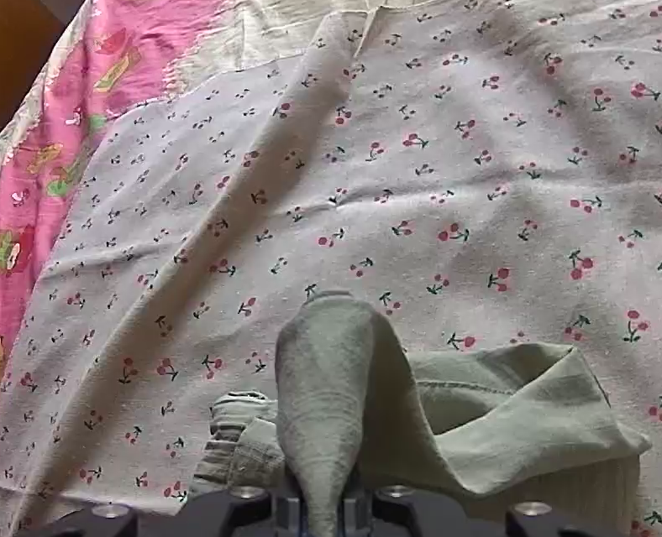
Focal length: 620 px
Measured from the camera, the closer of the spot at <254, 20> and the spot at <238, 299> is the spot at <238, 299>.
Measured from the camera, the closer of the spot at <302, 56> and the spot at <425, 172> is the spot at <425, 172>.
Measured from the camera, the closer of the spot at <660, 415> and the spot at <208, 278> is the spot at <660, 415>.
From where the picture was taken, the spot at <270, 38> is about 56.0 centimeters away.
